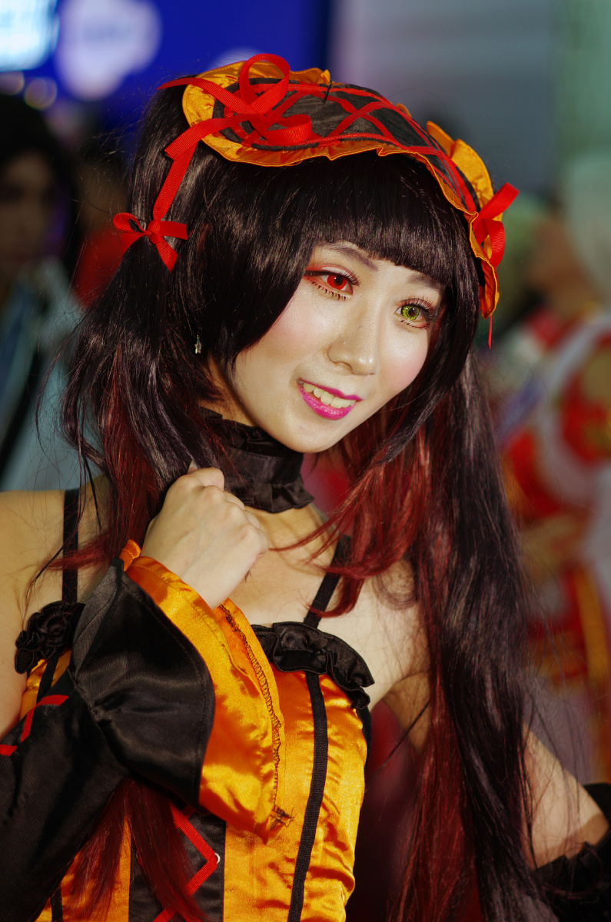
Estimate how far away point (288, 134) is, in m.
1.728
